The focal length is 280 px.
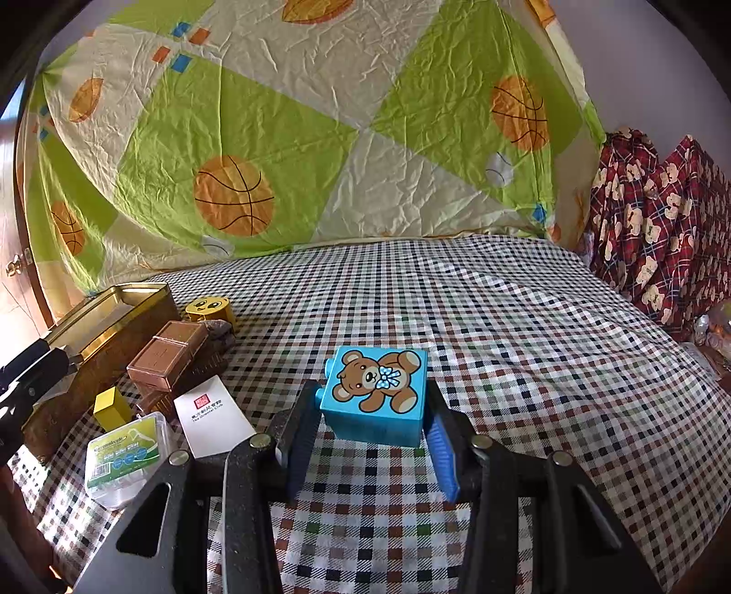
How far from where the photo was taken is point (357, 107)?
1.204 feet

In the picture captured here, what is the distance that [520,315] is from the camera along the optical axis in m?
0.260

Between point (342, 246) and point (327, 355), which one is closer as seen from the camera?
point (327, 355)

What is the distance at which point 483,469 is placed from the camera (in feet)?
0.204

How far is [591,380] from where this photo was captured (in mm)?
168

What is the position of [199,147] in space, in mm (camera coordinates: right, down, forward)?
(-296, -293, 360)

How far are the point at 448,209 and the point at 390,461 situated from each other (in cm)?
43.9

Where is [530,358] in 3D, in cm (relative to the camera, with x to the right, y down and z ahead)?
(13.3, 3.6, 20.2)

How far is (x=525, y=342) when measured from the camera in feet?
0.733

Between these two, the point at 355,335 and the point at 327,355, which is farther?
the point at 355,335

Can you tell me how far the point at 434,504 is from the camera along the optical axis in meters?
0.114

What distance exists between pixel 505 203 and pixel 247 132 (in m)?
0.479

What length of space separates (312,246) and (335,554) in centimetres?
47.1

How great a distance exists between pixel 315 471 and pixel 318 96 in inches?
19.50

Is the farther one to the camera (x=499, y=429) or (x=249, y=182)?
(x=249, y=182)

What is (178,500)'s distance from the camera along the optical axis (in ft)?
0.148

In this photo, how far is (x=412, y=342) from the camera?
24.1 cm

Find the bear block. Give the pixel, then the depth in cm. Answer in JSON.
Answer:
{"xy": [376, 392], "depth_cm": 9.9}
